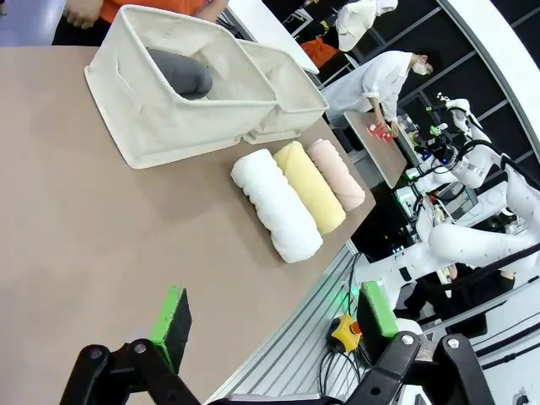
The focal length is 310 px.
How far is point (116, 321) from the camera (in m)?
0.295
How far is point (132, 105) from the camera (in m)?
0.372
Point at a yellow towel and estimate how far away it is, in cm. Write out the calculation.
Position in the image: (300, 172)
Endpoints: (285, 146), (335, 227)
Size in pixels = sqrt((335 - 285)^2 + (227 - 146)^2) = 95 px
Physical size: about 20.7 cm
Distance = focal length * physical size / size in pixels = 310 * 20.7 / 95 = 67.5 cm
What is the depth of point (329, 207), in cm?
64.8
